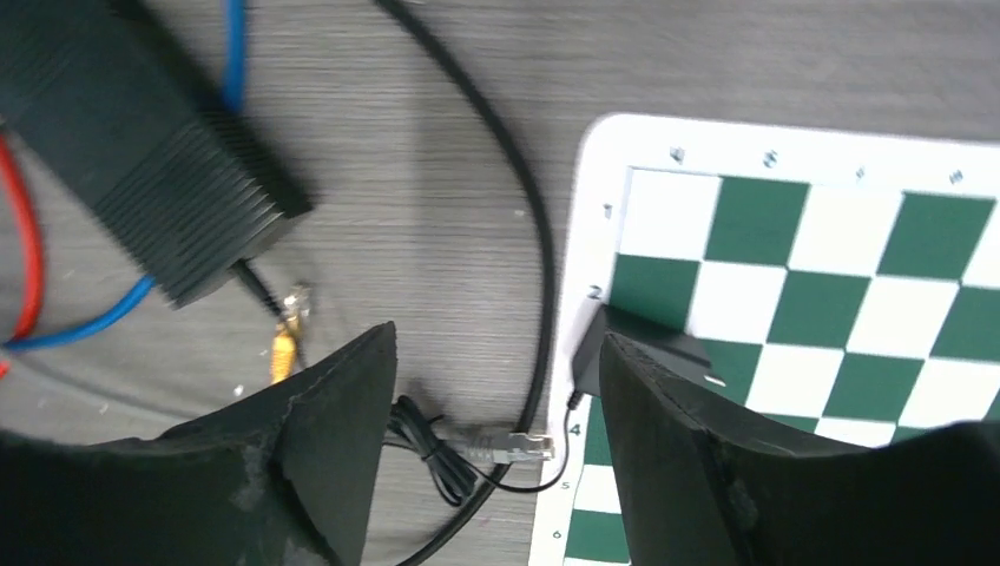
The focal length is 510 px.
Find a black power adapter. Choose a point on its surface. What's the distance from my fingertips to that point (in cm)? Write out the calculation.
Where the fingertips would meet: pixel (492, 342), depth: about 14.9 cm
Black power adapter: pixel (112, 109), depth: about 18.6 cm
Ahead = object depth - fingertip depth = 18.6 - 14.9 = 3.7 cm
Right of the fingertips: about -14.1 cm
Down from the fingertips: about -8.2 cm
Straight-line distance = sqrt(ahead^2 + right^2 + down^2) = sqrt(3.7^2 + (-14.1)^2 + (-8.2)^2) = 16.7 cm
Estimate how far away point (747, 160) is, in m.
0.206
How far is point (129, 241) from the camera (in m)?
0.201
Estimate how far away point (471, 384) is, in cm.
25.4
